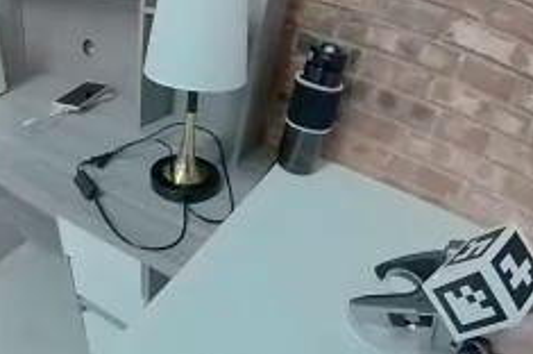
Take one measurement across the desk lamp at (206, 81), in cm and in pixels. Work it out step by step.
Actual size ≈ 14.1 cm
Edges: (145, 74), (242, 86)
Apparent size = √((242 − 145)² + (86 − 74)²) = 98 px
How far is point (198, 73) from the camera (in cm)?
45.4
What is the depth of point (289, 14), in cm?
65.0
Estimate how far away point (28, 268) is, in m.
1.245
